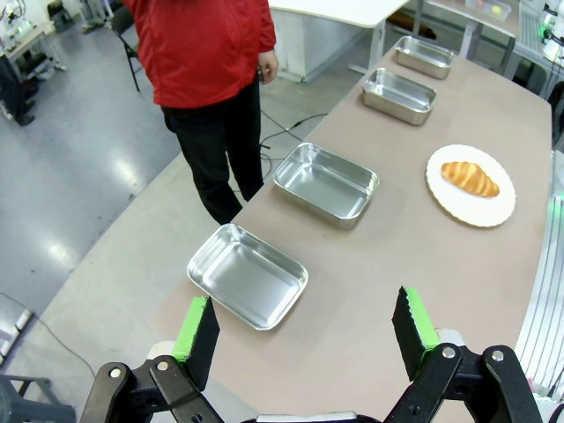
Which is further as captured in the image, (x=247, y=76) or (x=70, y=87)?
(x=70, y=87)

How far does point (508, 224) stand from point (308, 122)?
5.380ft

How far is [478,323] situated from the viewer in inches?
18.73

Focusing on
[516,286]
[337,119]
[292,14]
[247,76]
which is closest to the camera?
[516,286]

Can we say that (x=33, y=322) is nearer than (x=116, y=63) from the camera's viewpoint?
Yes

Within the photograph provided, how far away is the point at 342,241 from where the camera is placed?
0.587 metres

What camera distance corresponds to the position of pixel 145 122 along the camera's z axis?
7.338 ft

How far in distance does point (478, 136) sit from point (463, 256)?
0.364m

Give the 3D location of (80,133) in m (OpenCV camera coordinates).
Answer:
(-1.725, -0.708, 2.295)

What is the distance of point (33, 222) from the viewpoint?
1842 mm

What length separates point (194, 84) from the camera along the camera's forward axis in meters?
0.766

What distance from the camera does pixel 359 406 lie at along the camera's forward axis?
16.95 inches

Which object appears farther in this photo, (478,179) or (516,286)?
(478,179)

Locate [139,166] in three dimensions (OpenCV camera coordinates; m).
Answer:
(-0.963, -0.332, 1.997)

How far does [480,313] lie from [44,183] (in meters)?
2.757

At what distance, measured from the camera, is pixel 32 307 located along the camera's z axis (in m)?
1.493

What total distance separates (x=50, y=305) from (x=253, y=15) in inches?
72.91

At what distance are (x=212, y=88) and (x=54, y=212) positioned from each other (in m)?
1.812

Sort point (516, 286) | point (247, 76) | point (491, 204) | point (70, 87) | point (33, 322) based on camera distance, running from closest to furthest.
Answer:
point (516, 286)
point (491, 204)
point (247, 76)
point (33, 322)
point (70, 87)

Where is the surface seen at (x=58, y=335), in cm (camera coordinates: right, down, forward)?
(-126.5, 67.2, 140.5)

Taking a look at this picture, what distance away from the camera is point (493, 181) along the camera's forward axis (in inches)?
24.02

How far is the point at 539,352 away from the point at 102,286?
1911 mm

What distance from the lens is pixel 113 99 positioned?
2496 millimetres
